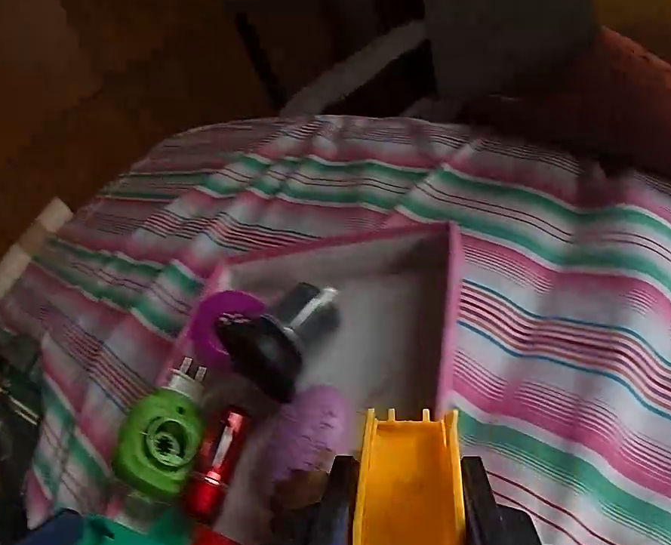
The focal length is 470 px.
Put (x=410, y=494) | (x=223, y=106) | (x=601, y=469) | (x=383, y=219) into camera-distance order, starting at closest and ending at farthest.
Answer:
(x=410, y=494)
(x=601, y=469)
(x=383, y=219)
(x=223, y=106)

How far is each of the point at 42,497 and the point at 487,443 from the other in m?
0.34

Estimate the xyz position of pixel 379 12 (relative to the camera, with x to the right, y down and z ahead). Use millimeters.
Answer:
(82, -652, 1024)

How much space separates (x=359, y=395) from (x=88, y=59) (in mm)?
993

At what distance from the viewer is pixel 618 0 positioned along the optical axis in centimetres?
60.6

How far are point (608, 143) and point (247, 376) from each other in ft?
1.03

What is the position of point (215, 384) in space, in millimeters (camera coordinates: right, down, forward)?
(-84, 74, 304)

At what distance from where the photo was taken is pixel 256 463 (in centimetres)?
24.5

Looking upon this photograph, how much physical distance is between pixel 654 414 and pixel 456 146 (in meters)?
0.30

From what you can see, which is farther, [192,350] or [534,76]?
[534,76]

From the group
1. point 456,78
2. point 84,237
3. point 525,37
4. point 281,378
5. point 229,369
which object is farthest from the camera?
point 456,78

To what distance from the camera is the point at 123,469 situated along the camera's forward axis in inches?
8.63

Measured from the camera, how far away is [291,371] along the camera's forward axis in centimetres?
24.3

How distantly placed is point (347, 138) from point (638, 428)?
419 millimetres

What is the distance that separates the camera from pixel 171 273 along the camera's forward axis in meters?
0.43

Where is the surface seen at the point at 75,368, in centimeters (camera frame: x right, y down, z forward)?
(-27.1, 8.6, 41.8)

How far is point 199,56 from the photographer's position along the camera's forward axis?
1.05m

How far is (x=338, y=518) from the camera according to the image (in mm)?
86

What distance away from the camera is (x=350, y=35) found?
134.3cm

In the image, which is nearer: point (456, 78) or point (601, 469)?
point (601, 469)

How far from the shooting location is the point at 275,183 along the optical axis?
1.624 ft

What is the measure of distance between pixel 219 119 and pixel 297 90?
26.8 centimetres

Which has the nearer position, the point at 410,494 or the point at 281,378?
the point at 410,494
